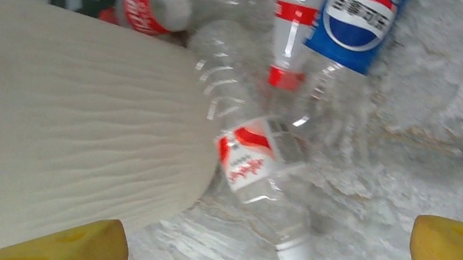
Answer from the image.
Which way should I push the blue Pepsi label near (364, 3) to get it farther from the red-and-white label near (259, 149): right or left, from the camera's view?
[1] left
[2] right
2
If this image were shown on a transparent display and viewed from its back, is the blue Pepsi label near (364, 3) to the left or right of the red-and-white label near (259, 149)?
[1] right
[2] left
2
